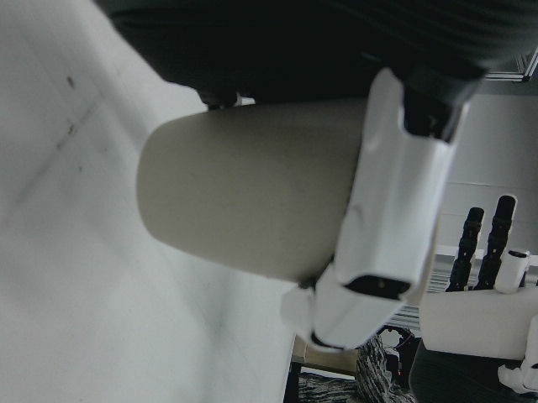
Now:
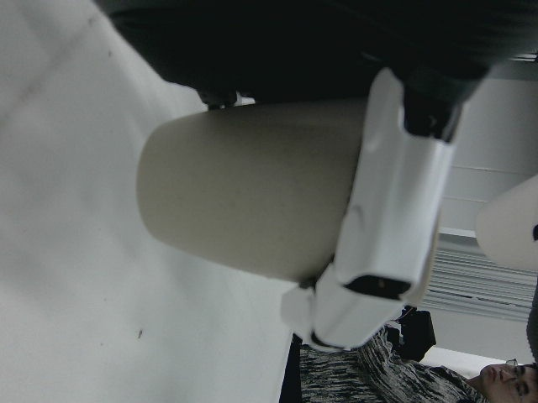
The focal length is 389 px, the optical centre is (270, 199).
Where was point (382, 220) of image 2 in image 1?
moved
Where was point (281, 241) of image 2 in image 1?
moved
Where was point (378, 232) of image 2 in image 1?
moved
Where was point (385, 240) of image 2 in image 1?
moved
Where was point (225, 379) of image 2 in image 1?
out of view
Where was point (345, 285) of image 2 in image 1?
on the gripper
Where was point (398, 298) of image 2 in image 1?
on the gripper
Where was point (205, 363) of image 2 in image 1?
out of view
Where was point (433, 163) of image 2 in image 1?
on the gripper
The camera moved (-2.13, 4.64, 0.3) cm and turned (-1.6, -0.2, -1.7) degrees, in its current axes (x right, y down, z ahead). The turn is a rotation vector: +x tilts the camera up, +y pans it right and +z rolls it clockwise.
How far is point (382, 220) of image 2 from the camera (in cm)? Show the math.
In image 1: it moved, so can't triangulate
Depth by eye ~ 8.0 cm
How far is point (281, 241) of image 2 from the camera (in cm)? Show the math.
In image 1: it moved, so can't triangulate
Depth by eye ~ 11.4 cm
